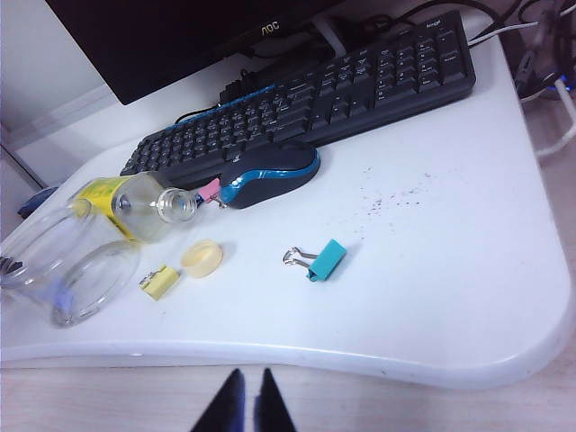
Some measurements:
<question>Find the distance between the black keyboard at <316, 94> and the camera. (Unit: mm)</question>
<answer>427 mm from the camera.</answer>
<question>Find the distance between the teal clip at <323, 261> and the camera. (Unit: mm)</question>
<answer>247 mm from the camera.</answer>
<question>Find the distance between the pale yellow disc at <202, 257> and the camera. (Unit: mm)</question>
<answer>318 mm from the camera.</answer>
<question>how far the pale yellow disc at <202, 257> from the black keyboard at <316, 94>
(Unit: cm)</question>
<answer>21.5 cm</answer>
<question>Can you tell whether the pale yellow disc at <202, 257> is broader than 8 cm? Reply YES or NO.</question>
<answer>NO.</answer>
